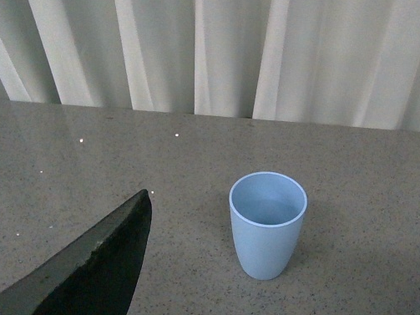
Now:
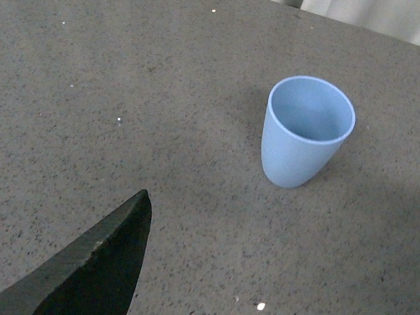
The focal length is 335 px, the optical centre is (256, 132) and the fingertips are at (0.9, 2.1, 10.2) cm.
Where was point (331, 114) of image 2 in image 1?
[289, 199]
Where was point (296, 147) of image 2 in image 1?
[263, 234]
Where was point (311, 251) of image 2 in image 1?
out of view
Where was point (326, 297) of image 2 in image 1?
out of view
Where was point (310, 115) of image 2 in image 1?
[272, 205]
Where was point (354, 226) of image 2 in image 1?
[339, 303]
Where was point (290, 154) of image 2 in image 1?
[259, 243]
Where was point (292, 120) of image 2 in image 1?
[255, 212]
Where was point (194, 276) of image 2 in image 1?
out of view
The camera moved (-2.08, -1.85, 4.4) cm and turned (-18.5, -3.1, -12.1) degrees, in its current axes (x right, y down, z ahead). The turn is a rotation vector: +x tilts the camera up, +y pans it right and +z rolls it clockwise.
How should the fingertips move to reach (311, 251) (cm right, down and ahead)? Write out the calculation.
In image 1: out of view, so can't triangulate
Depth by eye ≈ 31.8 cm
Right of the camera = (x - centre x) · depth / focal length = (311 - 256) · 31.8 / 335 = 5.2 cm
Down from the camera = (y - centre y) · depth / focal length = (251 - 132) · 31.8 / 335 = 11.3 cm
From the fingertips = (right, down, depth) - fingertips = (5.2, 11.3, 31.8) - (0.9, 2.1, 10.2) = (4.3, 9.2, 21.6) cm
Between the fingers? no
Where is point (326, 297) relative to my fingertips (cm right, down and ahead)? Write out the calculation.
In image 1: out of view, so can't triangulate
Depth by eye ≈ 29.4 cm
Right of the camera = (x - centre x) · depth / focal length = (326 - 256) · 29.4 / 335 = 6.1 cm
Down from the camera = (y - centre y) · depth / focal length = (297 - 132) · 29.4 / 335 = 14.5 cm
From the fingertips = (right, down, depth) - fingertips = (6.1, 14.5, 29.4) - (0.9, 2.1, 10.2) = (5.2, 12.4, 19.2) cm
Between the fingers? no
